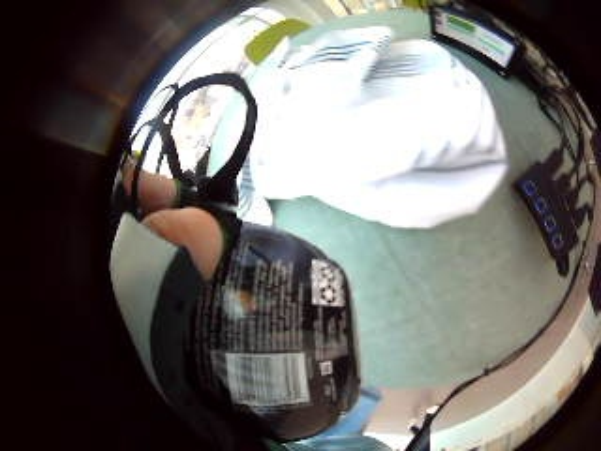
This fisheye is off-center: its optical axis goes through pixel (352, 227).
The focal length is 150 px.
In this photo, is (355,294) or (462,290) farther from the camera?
(355,294)

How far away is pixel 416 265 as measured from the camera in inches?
5.57

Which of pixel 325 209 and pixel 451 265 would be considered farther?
pixel 325 209

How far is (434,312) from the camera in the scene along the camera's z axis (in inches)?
5.36

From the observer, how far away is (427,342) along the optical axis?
0.465ft

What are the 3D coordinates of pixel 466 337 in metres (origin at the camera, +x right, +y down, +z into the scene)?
(0.138, 0.133, 0.118)

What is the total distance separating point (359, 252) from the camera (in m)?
0.163

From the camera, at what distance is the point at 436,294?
0.134 m

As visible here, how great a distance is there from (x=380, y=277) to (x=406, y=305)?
4.5cm

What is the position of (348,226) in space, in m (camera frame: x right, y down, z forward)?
(-0.004, -0.001, 0.166)

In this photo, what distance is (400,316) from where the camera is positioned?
152 millimetres

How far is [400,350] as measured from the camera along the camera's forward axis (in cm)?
15.6

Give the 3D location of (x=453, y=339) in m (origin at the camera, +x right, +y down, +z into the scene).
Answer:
(0.123, 0.136, 0.126)

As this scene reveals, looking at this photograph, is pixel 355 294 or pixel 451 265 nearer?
pixel 451 265

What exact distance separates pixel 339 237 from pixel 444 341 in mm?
185

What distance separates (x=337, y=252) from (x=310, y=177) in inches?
3.38

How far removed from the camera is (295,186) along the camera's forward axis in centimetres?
14.8

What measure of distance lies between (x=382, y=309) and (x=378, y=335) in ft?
0.148

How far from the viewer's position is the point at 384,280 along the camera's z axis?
15.6 centimetres

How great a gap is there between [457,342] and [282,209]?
289mm

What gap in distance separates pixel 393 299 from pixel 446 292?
5.8 centimetres
